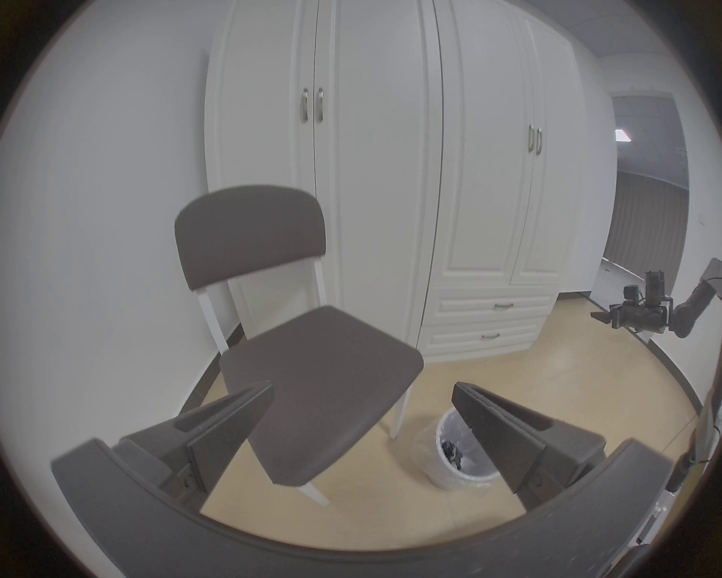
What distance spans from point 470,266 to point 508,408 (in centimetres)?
75.2

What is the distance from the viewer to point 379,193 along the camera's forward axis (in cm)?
57.7

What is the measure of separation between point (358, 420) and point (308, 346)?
220 millimetres

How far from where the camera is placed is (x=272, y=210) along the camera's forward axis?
17.20 inches

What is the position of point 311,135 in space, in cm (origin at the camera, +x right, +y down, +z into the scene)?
(-14.8, -46.8, 48.6)

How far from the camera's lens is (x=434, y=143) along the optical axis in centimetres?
50.3

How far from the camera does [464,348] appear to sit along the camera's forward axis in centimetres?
89.8

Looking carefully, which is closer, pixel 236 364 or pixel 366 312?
pixel 236 364

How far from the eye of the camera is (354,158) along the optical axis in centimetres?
52.6

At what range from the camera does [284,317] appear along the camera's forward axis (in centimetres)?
77.0

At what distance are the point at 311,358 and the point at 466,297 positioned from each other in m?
0.66

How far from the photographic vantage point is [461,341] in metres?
0.87

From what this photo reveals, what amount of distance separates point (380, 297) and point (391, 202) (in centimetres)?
34.6

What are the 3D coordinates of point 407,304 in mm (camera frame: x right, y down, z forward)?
(190, 59, 768)

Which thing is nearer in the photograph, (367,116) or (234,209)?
(234,209)

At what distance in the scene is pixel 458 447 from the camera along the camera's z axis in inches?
18.89

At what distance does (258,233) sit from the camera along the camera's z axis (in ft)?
1.39

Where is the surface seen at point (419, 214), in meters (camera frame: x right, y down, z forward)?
(0.195, -0.250, 0.610)

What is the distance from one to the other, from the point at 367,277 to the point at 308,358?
1.243 ft

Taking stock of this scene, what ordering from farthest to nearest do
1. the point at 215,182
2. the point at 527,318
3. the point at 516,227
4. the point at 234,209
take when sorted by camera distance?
the point at 527,318 > the point at 516,227 > the point at 215,182 > the point at 234,209

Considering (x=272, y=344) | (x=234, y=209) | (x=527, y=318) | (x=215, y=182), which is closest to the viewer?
(x=234, y=209)

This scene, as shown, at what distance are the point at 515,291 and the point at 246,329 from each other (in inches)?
48.66
